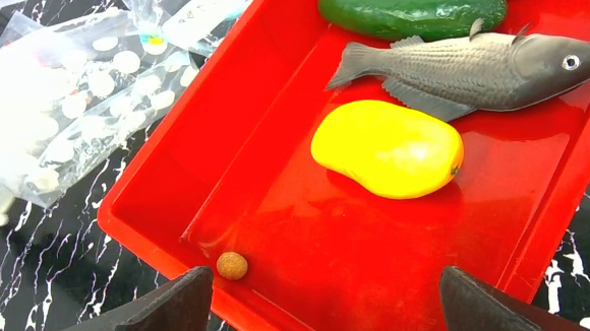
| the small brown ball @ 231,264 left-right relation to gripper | left |
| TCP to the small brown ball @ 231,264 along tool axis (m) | 0.097 |
